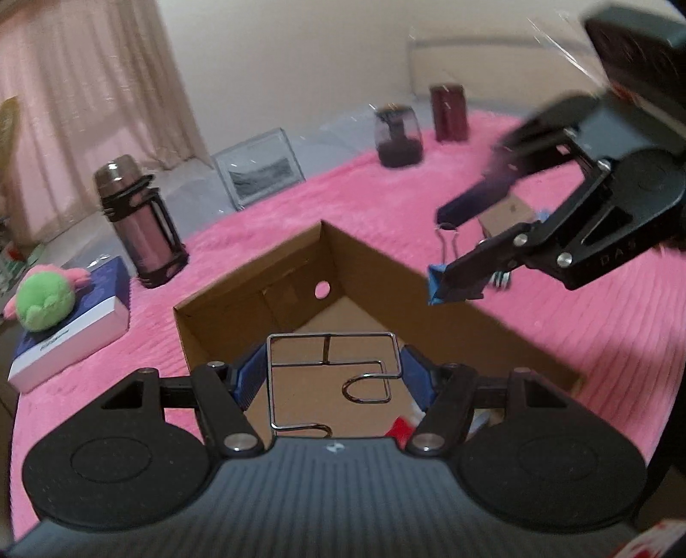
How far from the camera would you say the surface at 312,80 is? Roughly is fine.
133 centimeters.
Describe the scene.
A gripper holds a bent metal wire piece above an open cardboard box on a table with a pink cover. A second black robotic gripper reaches in from the right, holding a small blue item with wire loops. A flask, a green and pink plush toy and a few containers stand around the box, with a curtain behind.
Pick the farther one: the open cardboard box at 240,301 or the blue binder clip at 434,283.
The open cardboard box.
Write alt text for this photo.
Two black robotic grippers holding small objects over a pink-covered table with an open cardboard box.
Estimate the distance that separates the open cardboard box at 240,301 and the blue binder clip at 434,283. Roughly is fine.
26 centimeters.
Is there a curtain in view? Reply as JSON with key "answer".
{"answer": "yes"}
